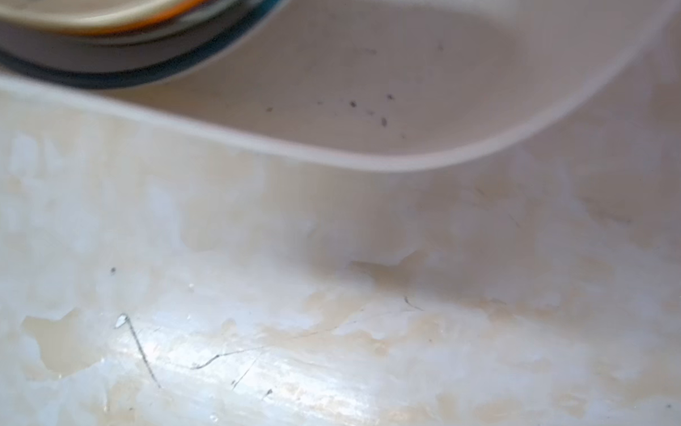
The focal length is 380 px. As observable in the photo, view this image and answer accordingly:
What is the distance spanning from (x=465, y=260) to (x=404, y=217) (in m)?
0.028

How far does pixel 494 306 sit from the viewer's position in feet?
0.506

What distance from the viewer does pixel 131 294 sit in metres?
0.152

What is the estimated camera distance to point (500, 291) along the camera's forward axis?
0.154m

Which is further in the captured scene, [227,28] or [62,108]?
[62,108]

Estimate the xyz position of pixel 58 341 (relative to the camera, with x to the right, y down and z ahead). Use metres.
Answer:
(-0.129, 0.055, 0.154)

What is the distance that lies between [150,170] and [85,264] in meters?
0.050

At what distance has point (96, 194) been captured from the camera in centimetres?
14.9

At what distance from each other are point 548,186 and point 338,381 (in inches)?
4.14

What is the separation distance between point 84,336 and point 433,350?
15.1 cm

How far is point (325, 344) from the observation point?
15.4 cm

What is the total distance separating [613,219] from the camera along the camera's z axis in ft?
0.499

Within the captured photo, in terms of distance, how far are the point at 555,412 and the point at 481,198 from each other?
8.4 cm

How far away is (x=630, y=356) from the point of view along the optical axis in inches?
6.14

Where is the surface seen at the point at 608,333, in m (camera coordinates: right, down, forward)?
(0.098, 0.043, 0.155)

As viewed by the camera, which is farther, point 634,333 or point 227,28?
point 634,333

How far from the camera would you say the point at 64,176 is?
14.9cm

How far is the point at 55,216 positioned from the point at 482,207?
0.175 meters

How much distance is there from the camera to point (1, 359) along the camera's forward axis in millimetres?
154

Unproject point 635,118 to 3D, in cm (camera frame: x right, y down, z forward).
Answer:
(9.9, -2.9, 15.0)
